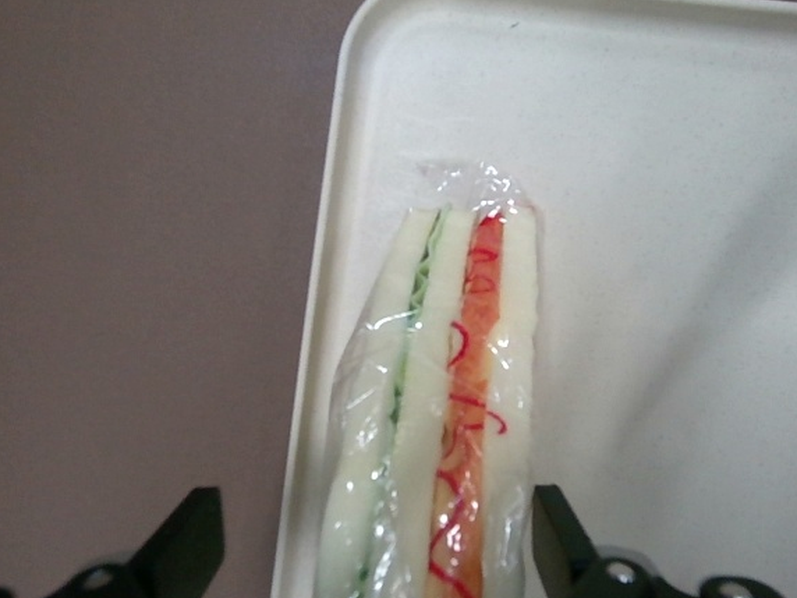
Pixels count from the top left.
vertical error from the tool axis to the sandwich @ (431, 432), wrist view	21 millimetres up
